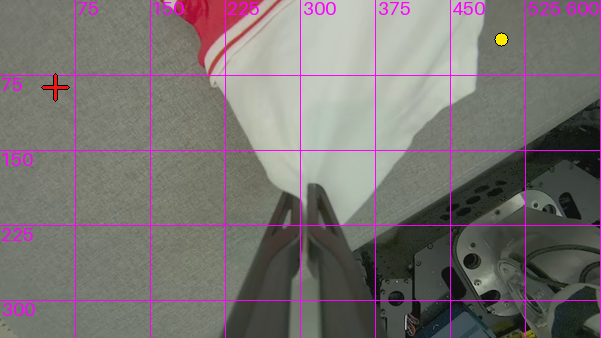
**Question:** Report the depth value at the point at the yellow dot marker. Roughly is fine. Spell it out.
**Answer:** Twenty-one centimetres

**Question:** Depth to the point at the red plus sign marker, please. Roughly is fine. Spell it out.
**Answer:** Twenty-one centimetres

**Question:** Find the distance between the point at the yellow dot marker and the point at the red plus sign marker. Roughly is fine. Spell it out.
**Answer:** Thirty-four centimetres

